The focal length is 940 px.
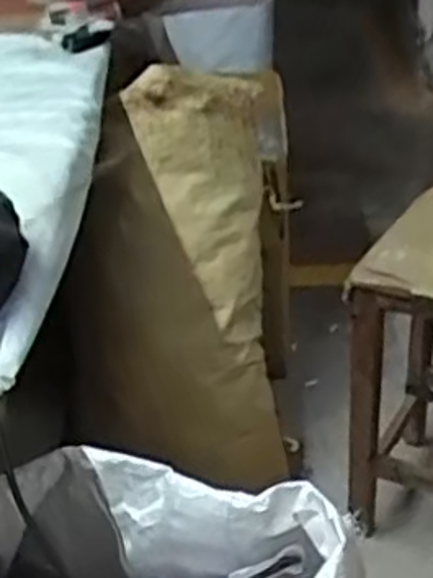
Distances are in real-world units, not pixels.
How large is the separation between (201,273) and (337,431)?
0.490 metres

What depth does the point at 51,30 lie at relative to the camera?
1844 millimetres

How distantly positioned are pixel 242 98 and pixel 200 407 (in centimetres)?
61.9

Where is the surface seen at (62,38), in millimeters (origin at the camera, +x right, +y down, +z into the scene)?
(-278, -453, 1820)

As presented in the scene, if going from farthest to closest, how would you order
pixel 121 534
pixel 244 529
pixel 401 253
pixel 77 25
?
pixel 77 25 > pixel 401 253 > pixel 121 534 > pixel 244 529

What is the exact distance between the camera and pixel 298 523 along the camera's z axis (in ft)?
2.232

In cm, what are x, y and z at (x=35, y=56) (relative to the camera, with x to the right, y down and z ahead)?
(-30.5, -38.9, 168.5)

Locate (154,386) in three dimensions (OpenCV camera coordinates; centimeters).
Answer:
(-10.7, 16.9, 163.0)

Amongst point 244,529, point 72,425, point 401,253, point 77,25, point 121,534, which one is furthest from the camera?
point 77,25

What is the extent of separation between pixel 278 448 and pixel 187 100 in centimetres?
64.8

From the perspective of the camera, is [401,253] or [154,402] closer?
[401,253]

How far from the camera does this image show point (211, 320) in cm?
167.7

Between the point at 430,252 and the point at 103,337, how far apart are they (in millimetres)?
565

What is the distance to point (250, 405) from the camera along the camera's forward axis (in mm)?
1686

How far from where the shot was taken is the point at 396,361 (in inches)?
77.70

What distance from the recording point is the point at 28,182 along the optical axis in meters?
1.051

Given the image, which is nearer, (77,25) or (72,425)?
(72,425)

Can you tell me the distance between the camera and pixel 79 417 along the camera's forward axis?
1574 mm

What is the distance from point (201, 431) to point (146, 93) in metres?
0.594

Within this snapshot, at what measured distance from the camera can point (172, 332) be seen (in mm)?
1647

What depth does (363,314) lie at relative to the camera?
137.2 cm

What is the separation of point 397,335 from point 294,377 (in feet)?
1.230

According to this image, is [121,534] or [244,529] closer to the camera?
[244,529]
